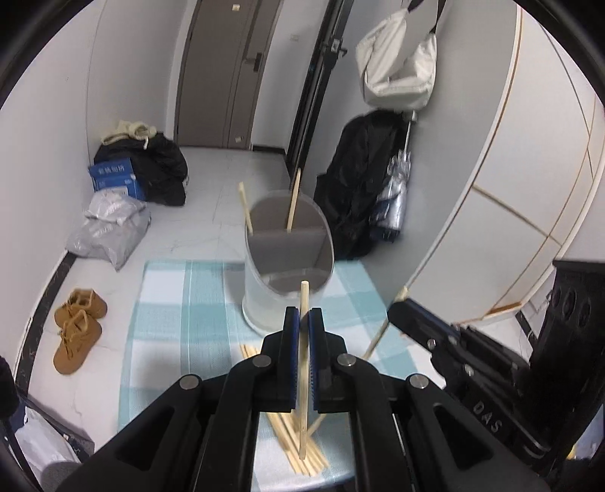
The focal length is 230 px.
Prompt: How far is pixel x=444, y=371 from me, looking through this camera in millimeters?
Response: 93 mm

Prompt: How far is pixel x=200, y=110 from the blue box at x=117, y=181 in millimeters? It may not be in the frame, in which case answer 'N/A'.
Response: 1482 mm

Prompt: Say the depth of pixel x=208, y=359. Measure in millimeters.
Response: 276 mm

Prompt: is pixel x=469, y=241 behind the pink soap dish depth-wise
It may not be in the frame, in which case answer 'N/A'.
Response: N/A

